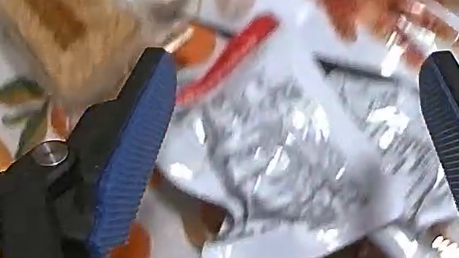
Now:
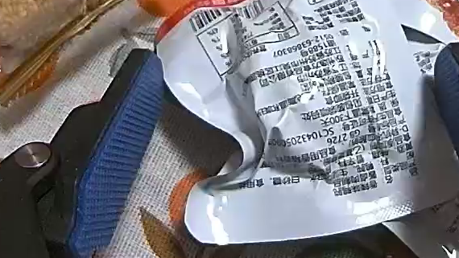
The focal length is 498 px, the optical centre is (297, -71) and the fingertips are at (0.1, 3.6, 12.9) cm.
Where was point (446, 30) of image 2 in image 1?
[403, 70]
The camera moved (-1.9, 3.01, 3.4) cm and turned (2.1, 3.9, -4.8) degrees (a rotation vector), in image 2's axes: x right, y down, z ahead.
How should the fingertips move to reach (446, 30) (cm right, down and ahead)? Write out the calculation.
Same point in image 1: (403, 70)
Lens distortion: small
With the camera's turn undone = (403, 70) rotated by (-2.1, -3.9, 4.8) degrees = (356, 95)
Disparity in x = 356 − 446 = -90 px
Pixels from centre = 356 − 297 = 59 px
Depth = (focal length × move right − pixels from centre × move ahead) / disparity = (498 × (-1.9) − 59 × 3.4) / (-90) = (-946.2 − 200.6) / (-90) = -1146.8 / (-90) = 12.7 cm
Right of the camera ≈ 4.0 cm
Down from the camera ≈ 2.7 cm
Offset = (right, down, depth) − fingertips = (4.0, 2.7, 12.7) − (0.1, 3.6, 12.9) = (3.9, -0.9, -0.2) cm
If I closed now, would that point be between the fingertips? maybe
